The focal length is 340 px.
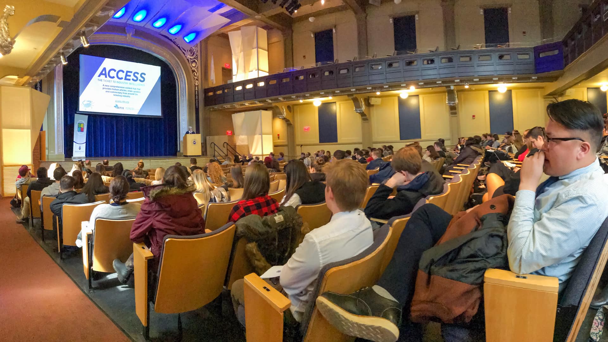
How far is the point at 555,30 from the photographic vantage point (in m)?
10.5

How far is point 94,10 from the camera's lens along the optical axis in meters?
5.22

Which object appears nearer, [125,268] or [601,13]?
[125,268]

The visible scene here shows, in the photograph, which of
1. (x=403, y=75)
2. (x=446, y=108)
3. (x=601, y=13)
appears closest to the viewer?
(x=601, y=13)

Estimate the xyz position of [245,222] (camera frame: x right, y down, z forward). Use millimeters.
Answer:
(-342, 303, 1979)

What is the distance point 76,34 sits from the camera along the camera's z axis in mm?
6055

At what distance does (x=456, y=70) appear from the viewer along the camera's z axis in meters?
9.63

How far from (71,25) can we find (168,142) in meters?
9.50

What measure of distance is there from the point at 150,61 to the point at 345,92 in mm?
8272

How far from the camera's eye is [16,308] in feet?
7.79

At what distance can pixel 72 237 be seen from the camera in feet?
10.6

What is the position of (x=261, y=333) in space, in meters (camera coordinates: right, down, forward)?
(-0.17, 0.66, 1.36)

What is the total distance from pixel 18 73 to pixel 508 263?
10.5 metres

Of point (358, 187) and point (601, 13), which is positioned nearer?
point (358, 187)

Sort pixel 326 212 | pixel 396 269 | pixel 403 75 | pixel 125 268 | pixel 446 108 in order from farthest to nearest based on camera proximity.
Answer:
1. pixel 446 108
2. pixel 403 75
3. pixel 326 212
4. pixel 125 268
5. pixel 396 269

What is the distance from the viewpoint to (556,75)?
372 inches

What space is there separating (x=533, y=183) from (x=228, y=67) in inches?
607

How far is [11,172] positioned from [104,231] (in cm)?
797

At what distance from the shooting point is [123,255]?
8.57 ft

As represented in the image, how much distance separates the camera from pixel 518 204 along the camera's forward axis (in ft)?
3.66

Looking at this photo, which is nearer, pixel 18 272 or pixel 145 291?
pixel 145 291

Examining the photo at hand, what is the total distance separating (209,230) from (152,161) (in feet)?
36.1

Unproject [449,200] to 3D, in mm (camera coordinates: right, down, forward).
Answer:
(1243, 251, 2877)
